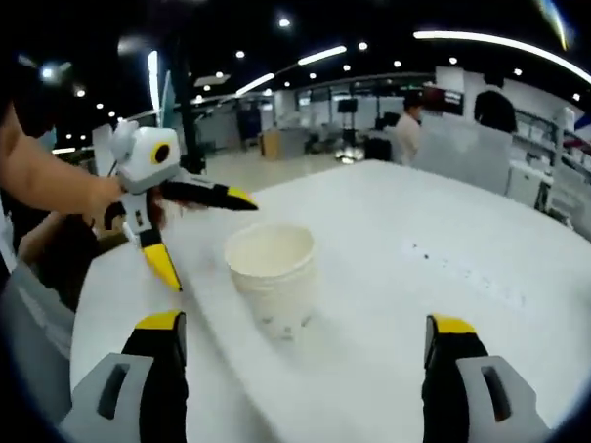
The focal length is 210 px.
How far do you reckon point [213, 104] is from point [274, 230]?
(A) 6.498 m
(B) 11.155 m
(A)

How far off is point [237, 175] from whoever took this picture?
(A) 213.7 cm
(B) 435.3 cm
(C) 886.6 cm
(B)

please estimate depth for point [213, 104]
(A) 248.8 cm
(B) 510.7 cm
(B)

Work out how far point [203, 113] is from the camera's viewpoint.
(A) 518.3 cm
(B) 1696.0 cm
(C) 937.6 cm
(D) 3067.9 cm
(A)

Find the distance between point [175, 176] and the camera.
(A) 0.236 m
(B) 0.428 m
(A)

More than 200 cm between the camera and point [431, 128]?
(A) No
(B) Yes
(A)

